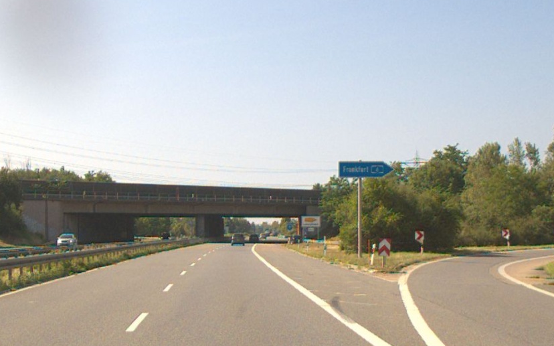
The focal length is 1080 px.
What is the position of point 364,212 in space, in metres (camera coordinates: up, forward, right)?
(-2.64, 75.55, 6.13)

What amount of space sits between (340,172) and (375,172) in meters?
2.13

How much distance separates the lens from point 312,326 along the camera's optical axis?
59.0 ft

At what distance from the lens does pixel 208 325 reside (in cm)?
1798

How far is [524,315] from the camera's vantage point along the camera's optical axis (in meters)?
21.5

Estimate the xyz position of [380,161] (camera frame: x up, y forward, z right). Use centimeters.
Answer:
(66, 6711, 636)

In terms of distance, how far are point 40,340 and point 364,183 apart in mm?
61688

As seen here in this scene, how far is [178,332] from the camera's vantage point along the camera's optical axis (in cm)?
1661

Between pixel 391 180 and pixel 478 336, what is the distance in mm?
62511

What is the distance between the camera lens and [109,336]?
15.8 meters

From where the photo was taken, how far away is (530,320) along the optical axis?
20.4 m

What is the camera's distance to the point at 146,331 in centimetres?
1652

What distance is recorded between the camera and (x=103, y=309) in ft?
69.2

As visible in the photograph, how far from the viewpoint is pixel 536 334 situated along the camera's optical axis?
56.6 feet

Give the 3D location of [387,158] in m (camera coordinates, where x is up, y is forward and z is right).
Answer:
(0.85, 67.08, 6.81)
